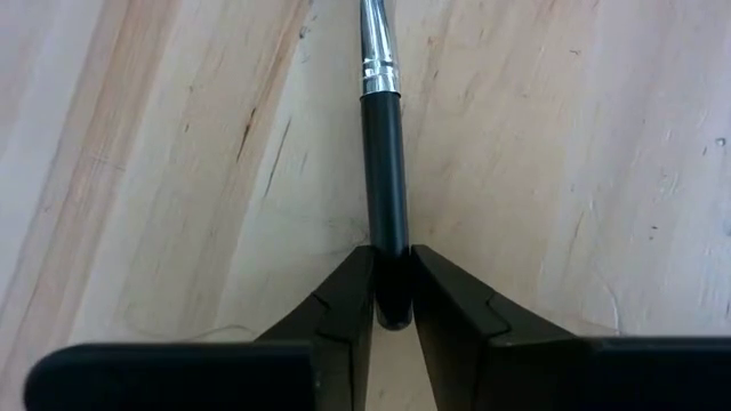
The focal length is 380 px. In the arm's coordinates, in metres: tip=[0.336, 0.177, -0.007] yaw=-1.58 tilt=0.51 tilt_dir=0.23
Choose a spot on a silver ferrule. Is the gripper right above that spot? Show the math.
Silver ferrule: pixel (377, 34)
Where the gripper would land: (397, 269)
Error right in the picture ~ -0.006 m
Error up in the picture ~ 0.068 m
Picture right, in the arm's axes = (cos(yaw), sin(yaw)) = (cos(-1.58), sin(-1.58)) = (-0.009, -1.000)
Picture up, in the arm's axes = (-sin(yaw), cos(yaw)) = (1.000, -0.009)
Move = error right * picture right + error up * picture up = -0.006 * (-0.009, -1.000) + 0.068 * (1.000, -0.009) = (0.068, 0.005) m
Target = tip + move = (0.336, 0.177) + (0.068, 0.005) = (0.404, 0.182) m
Length of the move = sqrt(0.068**2 + 0.005**2) = 0.068 m
Lined up (within 0.02 m)? 0.068 >= 0.02, so no
